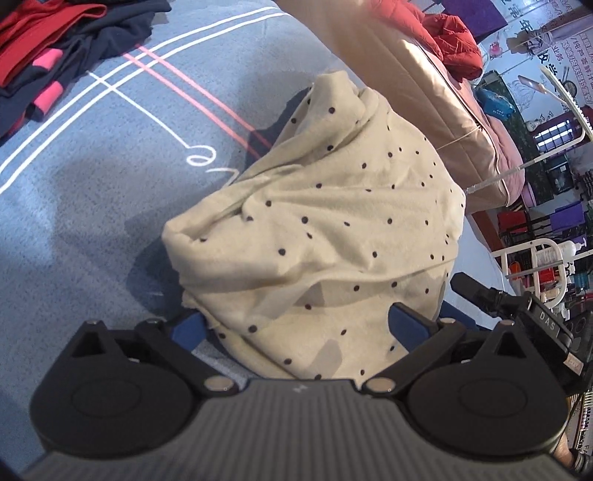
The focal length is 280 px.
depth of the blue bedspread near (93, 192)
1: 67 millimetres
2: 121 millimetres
2

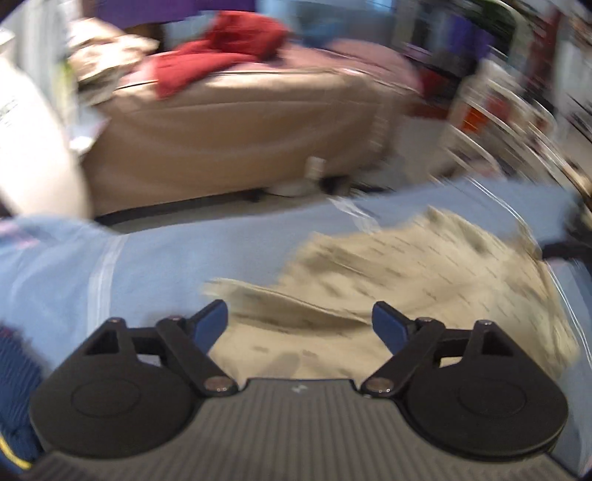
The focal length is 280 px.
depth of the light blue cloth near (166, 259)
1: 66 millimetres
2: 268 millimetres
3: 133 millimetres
2

